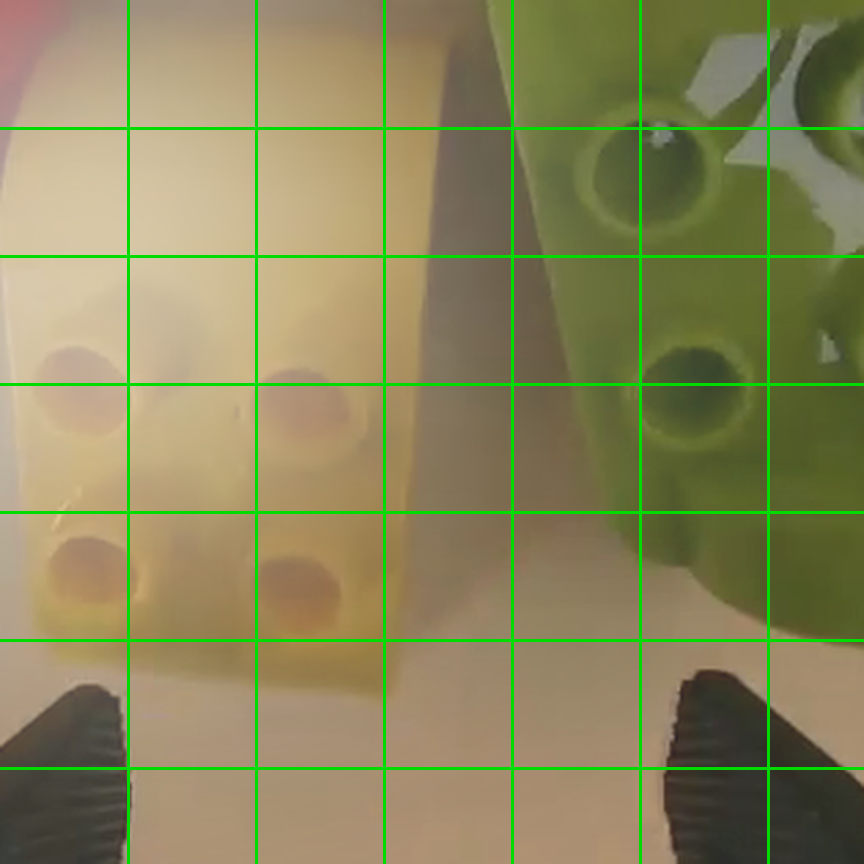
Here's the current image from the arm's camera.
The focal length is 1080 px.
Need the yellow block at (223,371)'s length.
~5.5cm
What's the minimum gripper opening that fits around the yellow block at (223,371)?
~3.2cm
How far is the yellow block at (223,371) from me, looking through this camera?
~8.2cm
